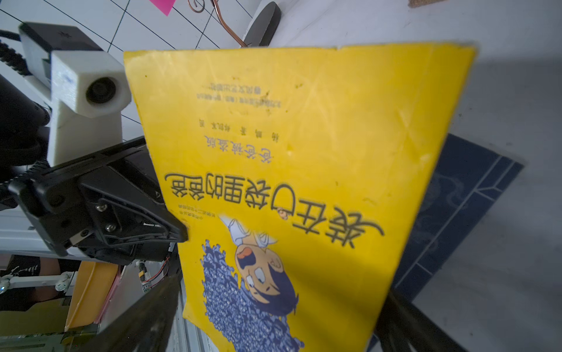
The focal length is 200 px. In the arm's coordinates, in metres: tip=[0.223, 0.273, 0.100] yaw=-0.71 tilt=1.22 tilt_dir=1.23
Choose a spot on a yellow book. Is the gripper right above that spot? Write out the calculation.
Yellow book: at (295, 141)
Going straight down, the gripper lands at: (288, 290)
Error right in the image ≈ 0.042 m
Error up in the image ≈ 0.040 m
Image right, in the arm's axes = (cos(yaw), sin(yaw)) = (cos(-0.71), sin(-0.71)) = (0.758, -0.652)
Image up, in the arm's axes = (-sin(yaw), cos(yaw)) = (0.652, 0.758)
Move = error right × image right + error up × image up = 0.042 × (0.758, -0.652) + 0.040 × (0.652, 0.758) = (0.058, 0.003) m
New position = tip + move = (0.223, 0.273) + (0.058, 0.003) = (0.281, 0.276) m
Distance to move = √(0.058² + 0.003²) = 0.058 m
Lined up (within 0.02 m)? 0.058 ≥ 0.02, so no
